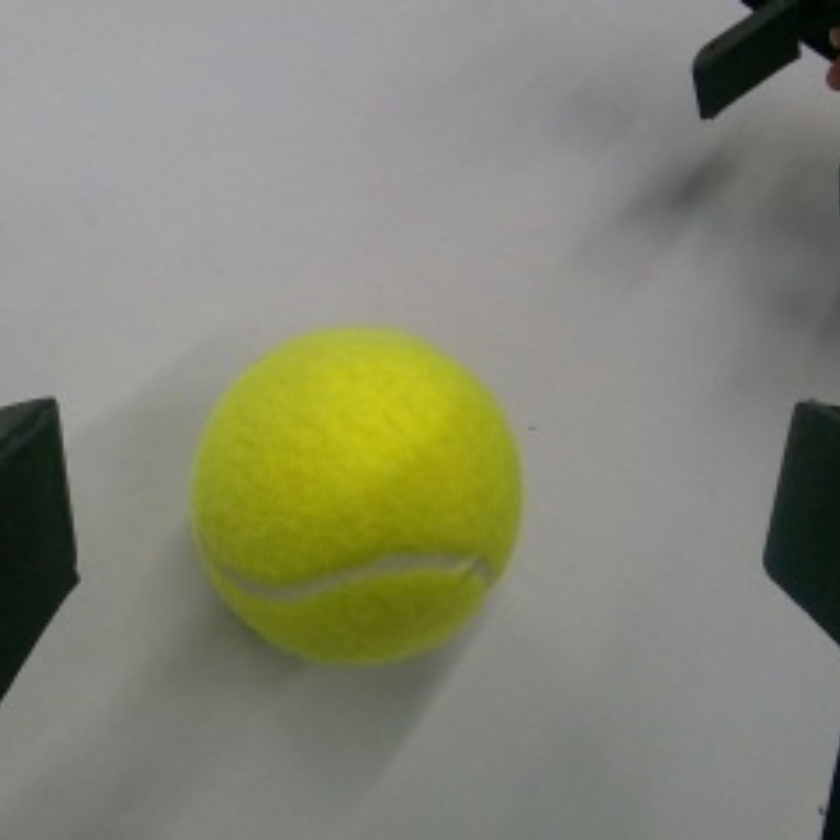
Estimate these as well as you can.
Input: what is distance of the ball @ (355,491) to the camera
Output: About 12.2 centimetres.
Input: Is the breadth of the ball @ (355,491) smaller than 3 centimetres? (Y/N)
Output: N.
